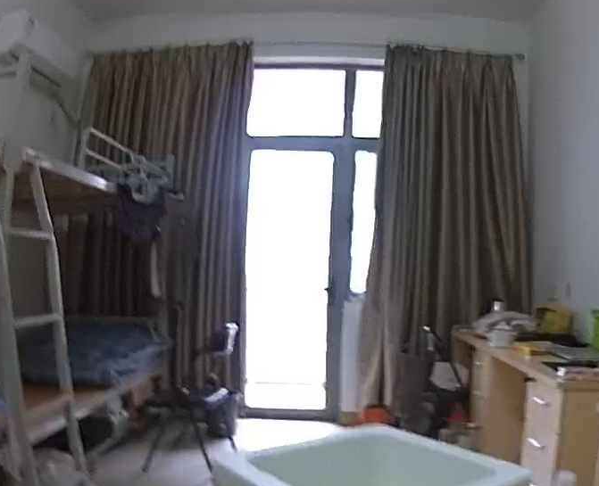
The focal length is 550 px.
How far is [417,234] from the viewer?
3.710 m

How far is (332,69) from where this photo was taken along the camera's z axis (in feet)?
13.490

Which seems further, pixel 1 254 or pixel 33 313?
pixel 33 313

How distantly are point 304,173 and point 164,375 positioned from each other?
5.755 ft

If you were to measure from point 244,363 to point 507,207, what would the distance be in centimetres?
218.1

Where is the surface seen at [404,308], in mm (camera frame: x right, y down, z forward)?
(712, 438, 3661)

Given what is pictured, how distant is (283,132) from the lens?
13.431ft

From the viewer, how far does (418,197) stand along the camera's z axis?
12.261 feet

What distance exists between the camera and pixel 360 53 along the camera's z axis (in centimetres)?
394.9

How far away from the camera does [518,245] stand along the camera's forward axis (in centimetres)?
364.1

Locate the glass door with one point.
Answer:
[300,241]

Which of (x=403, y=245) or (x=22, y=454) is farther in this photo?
(x=403, y=245)

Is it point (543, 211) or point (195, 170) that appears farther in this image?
point (195, 170)

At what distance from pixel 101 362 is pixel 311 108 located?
234.2 cm

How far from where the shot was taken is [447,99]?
381.5 centimetres

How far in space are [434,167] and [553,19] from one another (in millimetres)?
1380

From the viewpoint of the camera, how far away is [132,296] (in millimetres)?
3874

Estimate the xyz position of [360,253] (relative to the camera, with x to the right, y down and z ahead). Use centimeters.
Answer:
(43.4, 7.7, 394.8)
